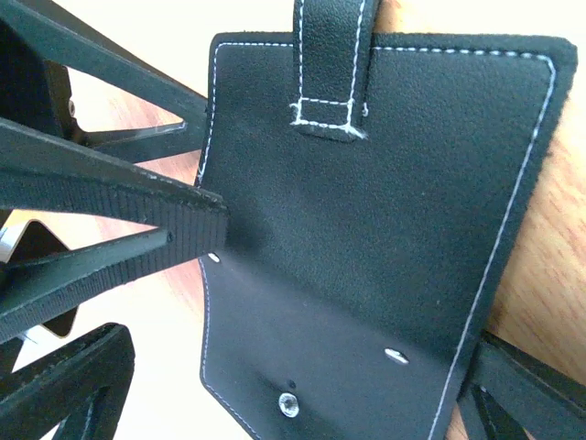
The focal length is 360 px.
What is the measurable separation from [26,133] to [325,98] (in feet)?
0.231

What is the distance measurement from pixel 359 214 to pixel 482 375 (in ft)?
0.157

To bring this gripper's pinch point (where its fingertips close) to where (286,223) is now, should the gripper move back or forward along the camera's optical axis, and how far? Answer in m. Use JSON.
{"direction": "forward", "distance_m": 0.021}

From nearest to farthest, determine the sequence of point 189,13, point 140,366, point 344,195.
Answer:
point 344,195
point 189,13
point 140,366

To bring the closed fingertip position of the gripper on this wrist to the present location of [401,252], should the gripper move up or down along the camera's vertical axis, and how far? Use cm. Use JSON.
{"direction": "up", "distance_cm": 2.5}

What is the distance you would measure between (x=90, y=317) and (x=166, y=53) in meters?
0.210

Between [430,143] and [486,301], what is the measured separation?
0.039 metres

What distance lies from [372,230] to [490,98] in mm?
42

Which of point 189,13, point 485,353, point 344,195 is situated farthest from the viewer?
point 189,13

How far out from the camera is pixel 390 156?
0.305 ft

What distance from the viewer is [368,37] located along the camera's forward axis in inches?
3.47

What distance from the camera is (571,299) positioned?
0.080 meters

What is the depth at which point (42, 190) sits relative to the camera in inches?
2.78

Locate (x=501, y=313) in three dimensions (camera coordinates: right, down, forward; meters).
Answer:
(0.054, 0.024, 0.090)

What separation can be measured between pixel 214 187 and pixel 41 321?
6.8 centimetres

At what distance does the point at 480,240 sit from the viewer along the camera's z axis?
0.272 feet

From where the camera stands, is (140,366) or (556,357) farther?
(140,366)

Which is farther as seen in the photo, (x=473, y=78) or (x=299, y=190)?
(x=299, y=190)

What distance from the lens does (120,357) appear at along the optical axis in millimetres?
84

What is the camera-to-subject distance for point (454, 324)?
0.288 ft

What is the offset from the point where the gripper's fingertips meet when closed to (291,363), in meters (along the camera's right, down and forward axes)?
(0.000, 0.019, 0.034)

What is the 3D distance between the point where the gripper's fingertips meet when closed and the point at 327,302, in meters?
0.020

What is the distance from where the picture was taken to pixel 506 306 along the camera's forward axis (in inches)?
3.50

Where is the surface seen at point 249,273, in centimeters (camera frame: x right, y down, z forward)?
(-1.5, 2.0, 13.1)

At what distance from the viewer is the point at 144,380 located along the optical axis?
9.01 inches

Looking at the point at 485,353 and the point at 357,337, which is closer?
the point at 485,353

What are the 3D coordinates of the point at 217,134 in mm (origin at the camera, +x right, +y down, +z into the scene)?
(-27, -30, 132)
